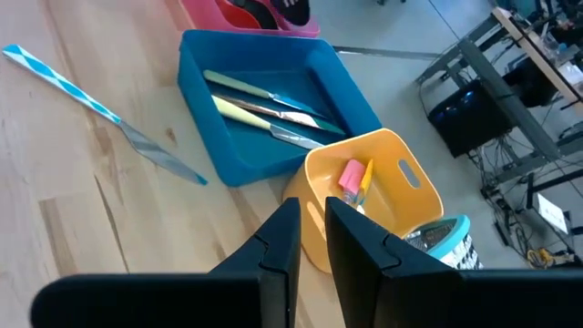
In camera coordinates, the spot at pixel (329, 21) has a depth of 2.54 meters.
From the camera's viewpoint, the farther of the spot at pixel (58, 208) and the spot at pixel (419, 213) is the spot at pixel (419, 213).
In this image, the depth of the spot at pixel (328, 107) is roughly 0.50 meters.
